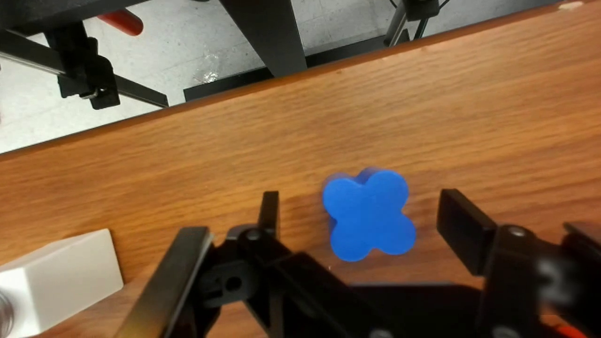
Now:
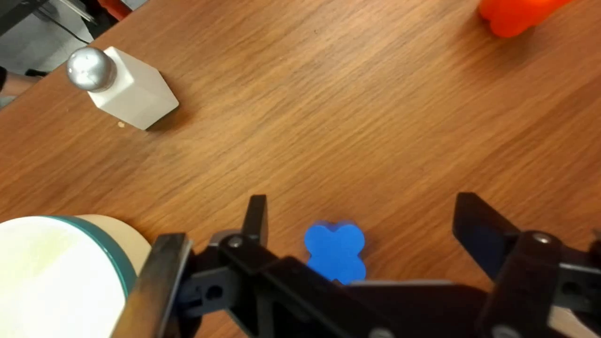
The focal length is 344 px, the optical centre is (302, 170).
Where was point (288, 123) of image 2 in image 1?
out of view
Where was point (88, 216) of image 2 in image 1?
out of view
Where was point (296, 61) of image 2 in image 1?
hidden
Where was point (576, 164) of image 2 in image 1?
out of view
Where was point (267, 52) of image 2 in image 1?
hidden
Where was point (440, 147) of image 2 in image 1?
out of view
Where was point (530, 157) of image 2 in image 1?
out of view
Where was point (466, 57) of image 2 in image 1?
out of view
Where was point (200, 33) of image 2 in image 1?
[173, 202]
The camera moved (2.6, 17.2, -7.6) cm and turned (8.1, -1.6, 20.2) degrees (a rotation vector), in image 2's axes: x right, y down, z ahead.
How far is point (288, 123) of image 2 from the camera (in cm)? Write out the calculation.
Match in image 1: out of view, so can't triangulate
Estimated depth ~ 25.2 cm
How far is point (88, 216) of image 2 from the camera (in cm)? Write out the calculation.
Match in image 1: out of view, so can't triangulate
Estimated depth ~ 24.0 cm
